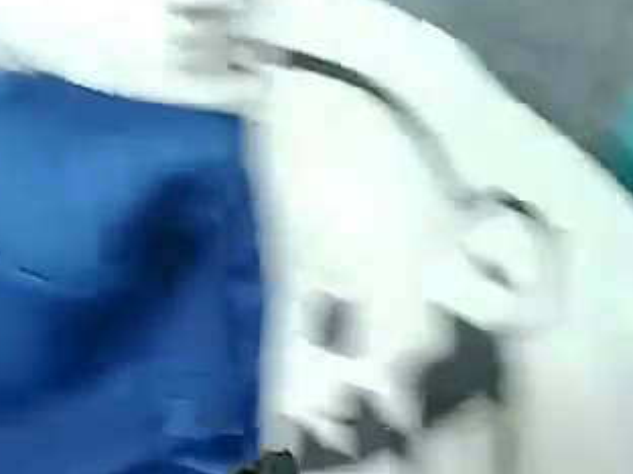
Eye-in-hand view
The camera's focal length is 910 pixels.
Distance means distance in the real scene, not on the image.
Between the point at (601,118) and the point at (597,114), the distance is 0.2 centimeters.
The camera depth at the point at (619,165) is 27.0 centimeters.
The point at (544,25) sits 29.5 centimeters from the camera.
